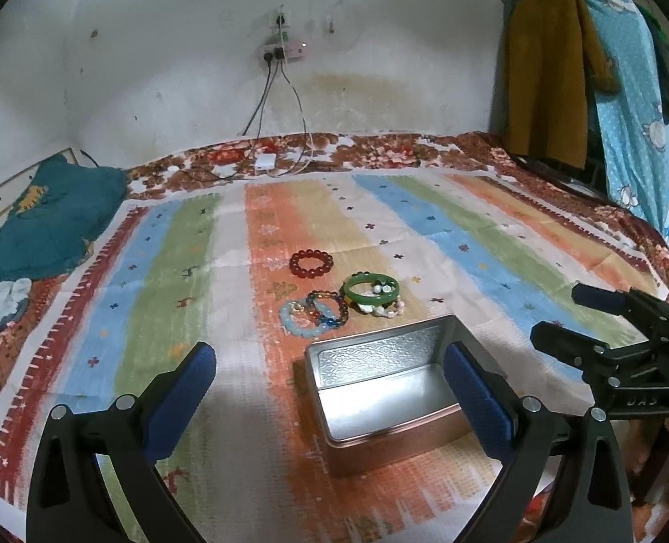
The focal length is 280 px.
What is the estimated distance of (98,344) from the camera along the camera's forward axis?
0.265 m

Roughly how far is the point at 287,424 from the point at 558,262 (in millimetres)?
575

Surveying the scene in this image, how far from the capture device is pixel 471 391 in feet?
0.272

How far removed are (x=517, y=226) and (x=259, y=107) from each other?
990 millimetres

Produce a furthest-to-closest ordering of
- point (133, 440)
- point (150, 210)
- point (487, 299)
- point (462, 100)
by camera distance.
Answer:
point (462, 100), point (150, 210), point (487, 299), point (133, 440)

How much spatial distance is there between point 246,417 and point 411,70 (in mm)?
1358

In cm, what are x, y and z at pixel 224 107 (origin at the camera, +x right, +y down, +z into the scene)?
(-43.1, -64.5, 90.1)

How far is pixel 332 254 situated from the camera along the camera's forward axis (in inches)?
18.06

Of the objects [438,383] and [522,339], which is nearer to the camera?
[438,383]

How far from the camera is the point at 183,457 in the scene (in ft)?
0.569

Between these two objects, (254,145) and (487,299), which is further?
(254,145)

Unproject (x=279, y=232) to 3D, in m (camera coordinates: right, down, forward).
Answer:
(-0.104, -0.073, 0.519)

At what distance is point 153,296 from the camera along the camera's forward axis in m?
0.356

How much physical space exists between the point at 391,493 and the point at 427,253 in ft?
1.235

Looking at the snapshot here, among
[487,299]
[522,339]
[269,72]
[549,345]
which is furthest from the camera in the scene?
[269,72]

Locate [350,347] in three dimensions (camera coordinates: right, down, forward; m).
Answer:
(0.013, 0.063, 0.227)

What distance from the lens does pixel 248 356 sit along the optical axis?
11.01 inches

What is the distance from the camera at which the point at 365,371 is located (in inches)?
9.74

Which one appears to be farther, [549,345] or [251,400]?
[251,400]

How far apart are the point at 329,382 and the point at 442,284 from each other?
23.5 centimetres

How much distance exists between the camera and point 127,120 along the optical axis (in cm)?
78.3

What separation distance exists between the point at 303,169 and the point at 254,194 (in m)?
0.239

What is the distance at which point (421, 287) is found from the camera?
1.269 ft
